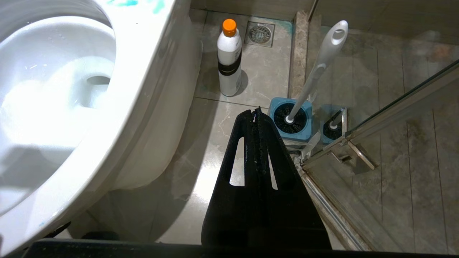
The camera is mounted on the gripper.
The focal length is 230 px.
To drag the bowl located at (143, 71) toward the middle of the image, which side of it do you hold, left or right?
right
Panning a tight window horizontally from the cleaner located at (228, 61) toward the brush located at (318, 67): is that a pan to the right or left?
right
Turned a quarter turn clockwise, would the brush located at (318, 67) sit above the cleaner located at (228, 61) in the picture?
no
